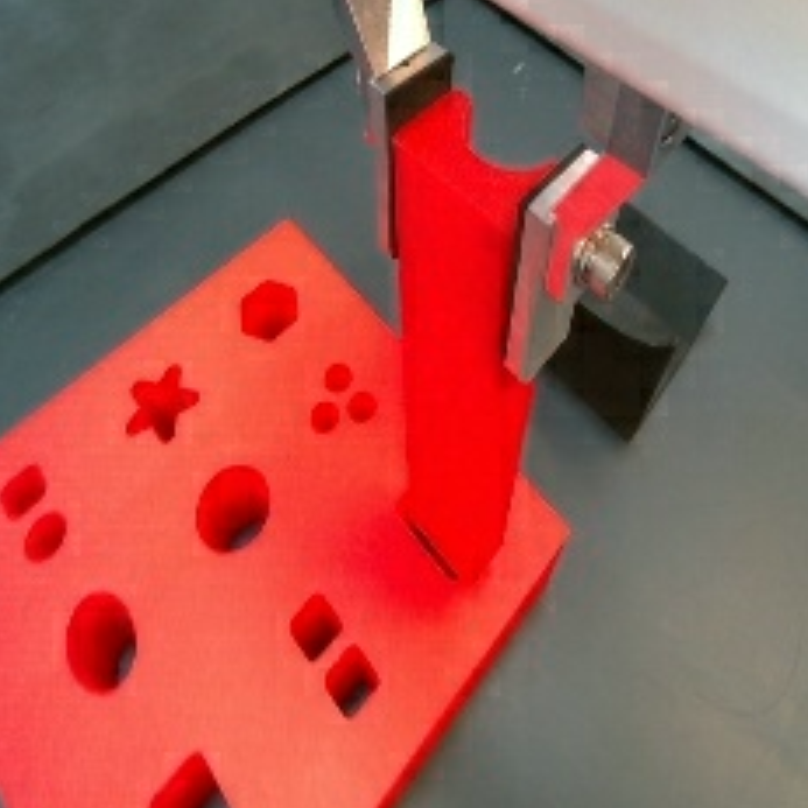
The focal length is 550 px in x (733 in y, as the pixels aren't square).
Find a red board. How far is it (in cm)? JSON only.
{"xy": [211, 505], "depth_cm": 27.5}
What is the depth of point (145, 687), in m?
0.228
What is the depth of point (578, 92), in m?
0.504
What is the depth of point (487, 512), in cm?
19.8
